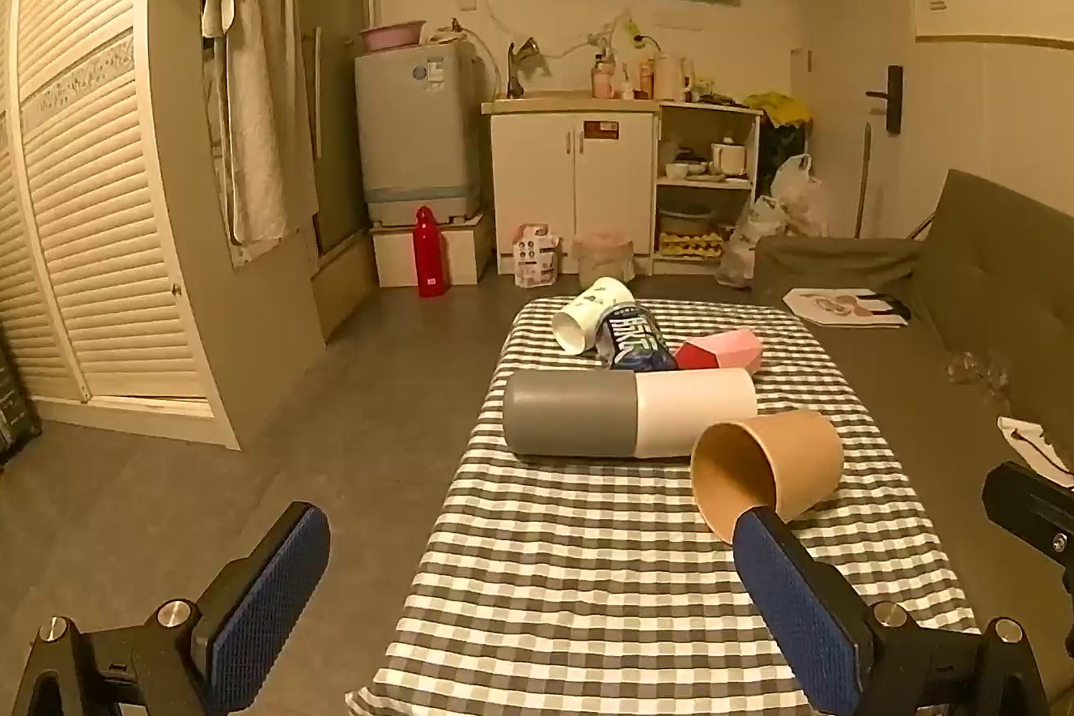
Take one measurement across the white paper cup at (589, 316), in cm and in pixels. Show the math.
Actual span ≈ 9.9 cm
Opposite edges: (558, 342), (626, 288)
Apparent span = √((626 − 558)² + (342 − 288)²) = 87 px
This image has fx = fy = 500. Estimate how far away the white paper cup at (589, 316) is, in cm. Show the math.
Depth = focal length × actual span ÷ apparent span = 500 × 9.9 ÷ 87 = 56.9 cm
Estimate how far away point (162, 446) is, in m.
1.199
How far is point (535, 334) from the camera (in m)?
0.606
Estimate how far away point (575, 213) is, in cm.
210.7
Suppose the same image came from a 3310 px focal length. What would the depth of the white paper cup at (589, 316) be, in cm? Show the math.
Depth = focal length × actual span ÷ apparent span = 3310 × 9.9 ÷ 87 = 376.7 cm
